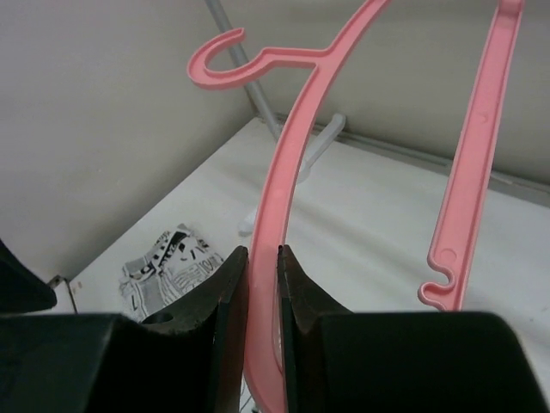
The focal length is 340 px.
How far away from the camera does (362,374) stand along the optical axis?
3.0 centimetres

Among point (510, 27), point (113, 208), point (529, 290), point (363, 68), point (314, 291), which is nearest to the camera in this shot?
point (314, 291)

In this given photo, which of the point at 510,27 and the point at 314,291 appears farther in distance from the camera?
the point at 510,27

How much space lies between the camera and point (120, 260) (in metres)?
0.84

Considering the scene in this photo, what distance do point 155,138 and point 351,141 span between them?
1.690 ft

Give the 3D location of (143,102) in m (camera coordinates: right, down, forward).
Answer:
(-0.334, -0.265, 0.845)

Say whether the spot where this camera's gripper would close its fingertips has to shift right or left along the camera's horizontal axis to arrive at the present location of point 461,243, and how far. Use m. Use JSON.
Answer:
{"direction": "right", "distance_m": 0.078}

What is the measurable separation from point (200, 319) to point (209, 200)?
79.5 centimetres

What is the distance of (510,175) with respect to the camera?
0.56m

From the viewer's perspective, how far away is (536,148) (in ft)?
1.64

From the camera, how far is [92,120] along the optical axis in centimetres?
79.3

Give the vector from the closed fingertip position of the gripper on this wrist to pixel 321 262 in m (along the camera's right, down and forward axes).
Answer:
(0.083, 0.074, 0.441)

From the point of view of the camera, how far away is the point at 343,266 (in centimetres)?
56.8

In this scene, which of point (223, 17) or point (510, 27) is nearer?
point (510, 27)

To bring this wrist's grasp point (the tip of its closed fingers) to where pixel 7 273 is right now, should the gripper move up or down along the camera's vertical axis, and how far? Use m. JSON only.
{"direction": "down", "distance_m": 0.028}

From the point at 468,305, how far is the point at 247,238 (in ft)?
1.35

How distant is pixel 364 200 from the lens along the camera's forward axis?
642mm

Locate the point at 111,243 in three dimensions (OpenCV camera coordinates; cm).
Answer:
(-47.4, 10.0, 96.8)

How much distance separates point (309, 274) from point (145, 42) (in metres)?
0.65

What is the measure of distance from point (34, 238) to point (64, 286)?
0.465 ft

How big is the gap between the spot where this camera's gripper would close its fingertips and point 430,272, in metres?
0.43

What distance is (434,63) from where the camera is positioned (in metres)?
0.52

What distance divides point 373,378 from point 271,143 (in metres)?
0.89

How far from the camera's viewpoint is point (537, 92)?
445 millimetres

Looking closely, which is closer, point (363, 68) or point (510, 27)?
point (510, 27)

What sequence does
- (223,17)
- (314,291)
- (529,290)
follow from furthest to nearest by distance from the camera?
(223,17)
(529,290)
(314,291)

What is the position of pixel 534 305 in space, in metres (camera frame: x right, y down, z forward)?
(0.321, 0.120, 0.417)
